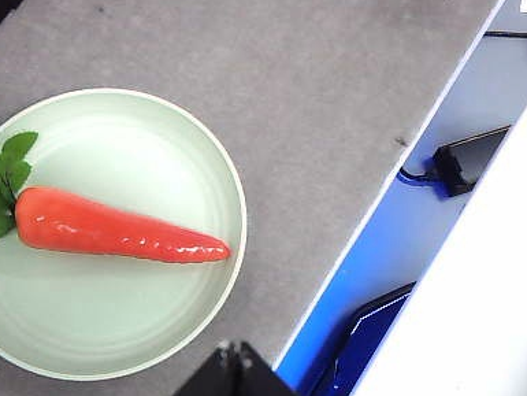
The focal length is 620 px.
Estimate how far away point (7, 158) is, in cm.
40.8
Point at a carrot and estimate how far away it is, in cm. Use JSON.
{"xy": [117, 224], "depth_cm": 40.0}
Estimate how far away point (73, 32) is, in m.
0.47
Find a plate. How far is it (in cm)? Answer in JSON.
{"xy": [117, 306], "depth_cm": 41.1}
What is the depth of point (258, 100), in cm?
44.9
